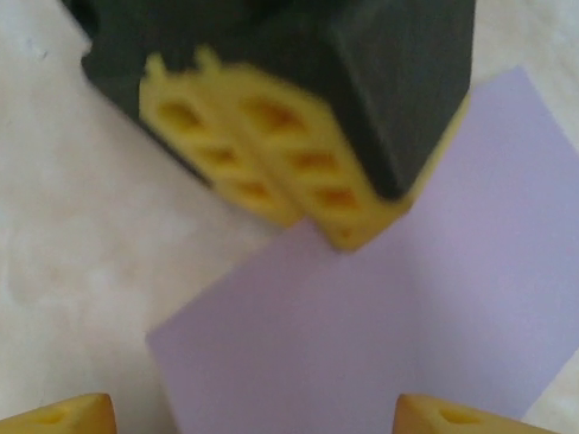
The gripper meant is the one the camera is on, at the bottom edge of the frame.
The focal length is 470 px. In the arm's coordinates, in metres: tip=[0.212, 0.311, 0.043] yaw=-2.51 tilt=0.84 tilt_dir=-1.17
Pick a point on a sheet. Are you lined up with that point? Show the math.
Sheet: at (371, 356)
Where the gripper would land if lowered straight down: (222, 418)
Error right in the picture ≈ 0.045 m
Error up in the picture ≈ 0.018 m
Picture right, in the arm's axes = (cos(yaw), sin(yaw)) = (cos(-2.51), sin(-2.51)) = (-0.807, -0.590)
Picture up, in the arm's axes = (-sin(yaw), cos(yaw)) = (0.590, -0.807)
Move = error right · picture right + error up · picture up = 0.045 · (-0.807, -0.590) + 0.018 · (0.590, -0.807) = (-0.026, -0.041) m
Target = tip + move = (0.212, 0.311) + (-0.026, -0.041) = (0.186, 0.270) m
Distance to move = √((-0.026)² + (-0.041)²) = 0.049 m
Lined up (within 0.02 m)? 0.049 ≥ 0.02, so no
